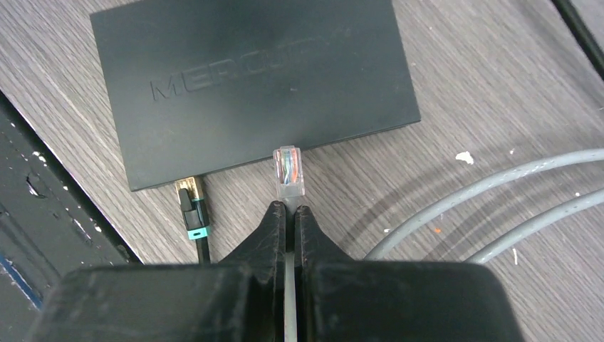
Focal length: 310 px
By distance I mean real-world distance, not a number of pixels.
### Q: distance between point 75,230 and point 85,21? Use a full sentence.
distance from point 75,230 to point 85,21 is roughly 13.0 cm

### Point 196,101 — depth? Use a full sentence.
The depth of point 196,101 is 16.2 cm.

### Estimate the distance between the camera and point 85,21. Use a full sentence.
The image puts point 85,21 at a depth of 19.0 cm.

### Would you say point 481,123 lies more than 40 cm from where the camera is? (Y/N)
N

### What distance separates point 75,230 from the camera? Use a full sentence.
The depth of point 75,230 is 19.0 cm.

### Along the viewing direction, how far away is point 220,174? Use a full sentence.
The image puts point 220,174 at a depth of 18.6 cm.

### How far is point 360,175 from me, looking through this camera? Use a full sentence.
The camera depth at point 360,175 is 18.3 cm.

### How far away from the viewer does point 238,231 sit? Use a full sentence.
Point 238,231 is at a depth of 18.6 cm.

